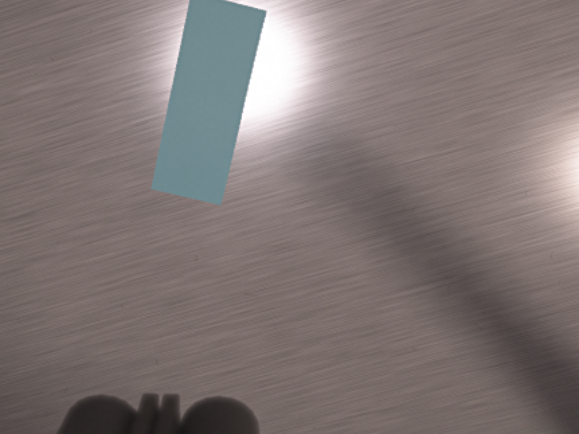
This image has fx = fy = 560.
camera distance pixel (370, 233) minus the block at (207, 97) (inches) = 2.2
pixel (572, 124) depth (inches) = 12.9
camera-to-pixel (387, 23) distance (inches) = 12.0
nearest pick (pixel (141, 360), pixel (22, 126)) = pixel (22, 126)
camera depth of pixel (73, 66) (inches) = 11.8
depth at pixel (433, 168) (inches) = 13.0
